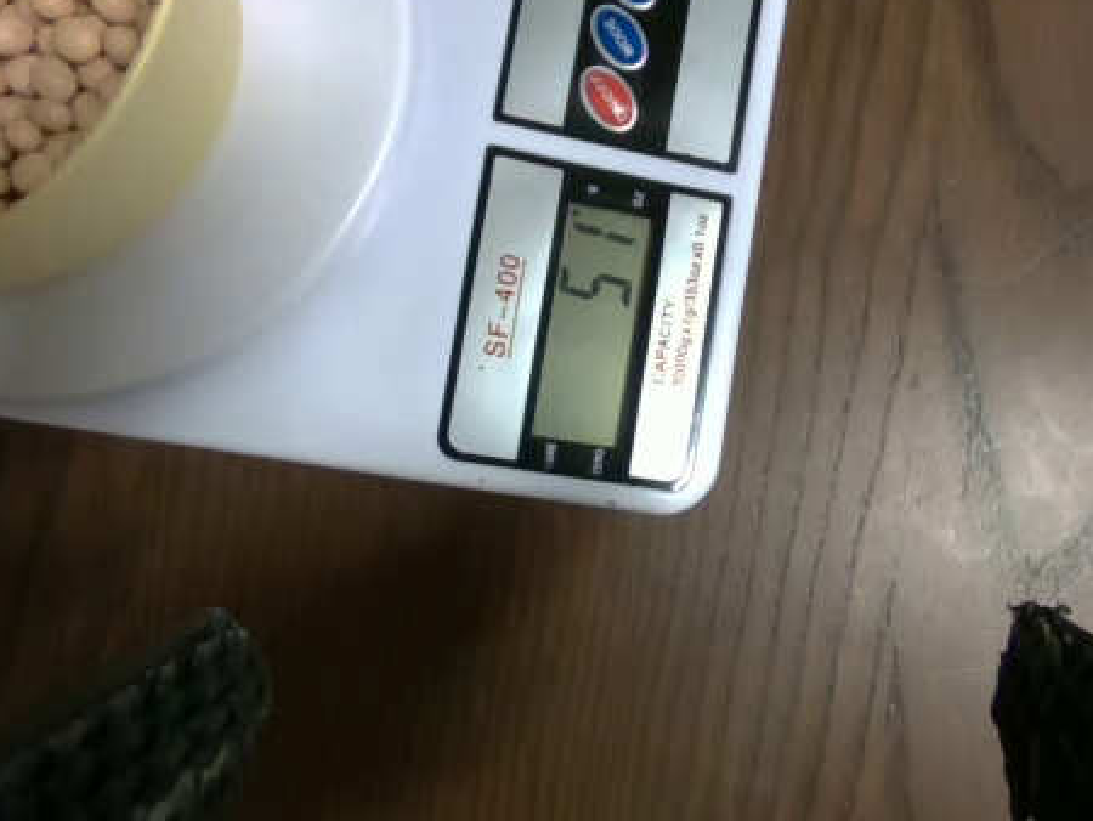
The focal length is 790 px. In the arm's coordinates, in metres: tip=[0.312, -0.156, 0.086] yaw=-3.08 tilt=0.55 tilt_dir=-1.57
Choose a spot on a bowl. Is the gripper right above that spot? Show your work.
Bowl: pixel (132, 166)
Going straight down, the gripper lands at: (615, 559)
Error right in the image: about -0.076 m
Error up in the image: about 0.068 m
Image right, in the arm's axes = (cos(yaw), sin(yaw)) = (cos(-3.08), sin(-3.08)) = (-0.998, -0.062)
Image up, in the arm's axes = (-sin(yaw), cos(yaw)) = (0.062, -0.998)
Move = error right * image right + error up * image up = -0.076 * (-0.998, -0.062) + 0.068 * (0.062, -0.998) = (0.080, -0.063) m
Goal = tip + move = (0.312, -0.156) + (0.080, -0.063) = (0.392, -0.219) m
Distance to move = sqrt(0.080^2 + (-0.063)^2) = 0.102 m
Lined up (within 0.02 m)? 0.102 >= 0.02, so no
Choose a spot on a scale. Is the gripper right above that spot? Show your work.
Scale: pixel (423, 299)
Going straight down, the gripper lands at: (615, 559)
Error right in the image: about -0.042 m
Error up in the image: about 0.058 m
Image right, in the arm's axes = (cos(yaw), sin(yaw)) = (cos(-3.08), sin(-3.08)) = (-0.998, -0.062)
Image up, in the arm's axes = (-sin(yaw), cos(yaw)) = (0.062, -0.998)
Move = error right * image right + error up * image up = -0.042 * (-0.998, -0.062) + 0.058 * (0.062, -0.998) = (0.046, -0.055) m
Goal = tip + move = (0.312, -0.156) + (0.046, -0.055) = (0.358, -0.211) m
Distance to move = sqrt(0.046^2 + (-0.055)^2) = 0.072 m
Lined up (within 0.02 m)? 0.072 >= 0.02, so no
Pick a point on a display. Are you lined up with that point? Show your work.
Display: pixel (596, 299)
Going straight down, the gripper lands at: (615, 559)
Error right in the image: about -0.005 m
Error up in the image: about 0.059 m
Image right, in the arm's axes = (cos(yaw), sin(yaw)) = (cos(-3.08), sin(-3.08)) = (-0.998, -0.062)
Image up, in the arm's axes = (-sin(yaw), cos(yaw)) = (0.062, -0.998)
Move = error right * image right + error up * image up = -0.005 * (-0.998, -0.062) + 0.059 * (0.062, -0.998) = (0.009, -0.059) m
Goal = tip + move = (0.312, -0.156) + (0.009, -0.059) = (0.321, -0.215) m
Distance to move = sqrt(0.009^2 + (-0.059)^2) = 0.060 m
Lined up (within 0.02 m)? 0.060 >= 0.02, so no
